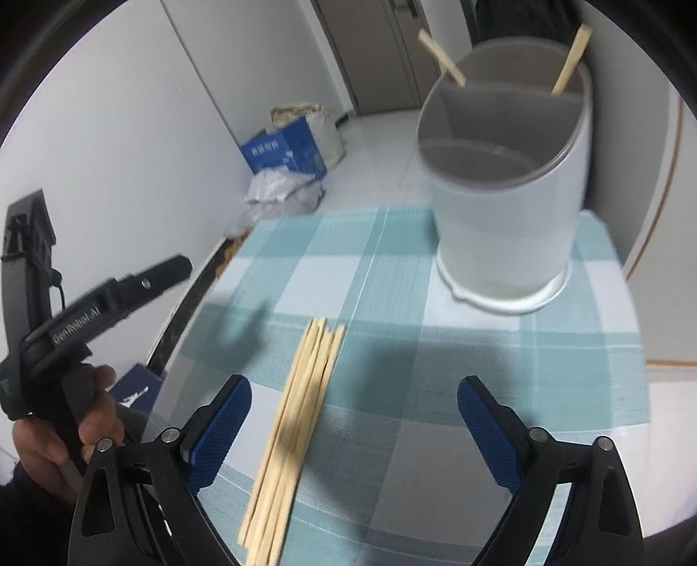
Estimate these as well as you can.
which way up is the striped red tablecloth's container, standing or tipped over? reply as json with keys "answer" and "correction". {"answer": "standing upright", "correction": "the tablecloth isn't striped red, it's checked in teal and white"}
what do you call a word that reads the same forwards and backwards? it's called a palindrome.
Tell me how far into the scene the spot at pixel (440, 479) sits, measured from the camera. Roughly 13 cm.
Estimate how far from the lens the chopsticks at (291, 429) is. Roughly 17 cm.
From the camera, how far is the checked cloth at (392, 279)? Roughly 23 cm.
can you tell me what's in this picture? a gripper is reaching over a table with a checked cloth, where some thin wooden sticks lie near a pale container that has a couple more sticks in it, and a hand holds a black device on the left.
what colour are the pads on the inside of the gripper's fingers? they're dark blue.
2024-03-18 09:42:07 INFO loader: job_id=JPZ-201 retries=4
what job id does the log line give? JPZ-201
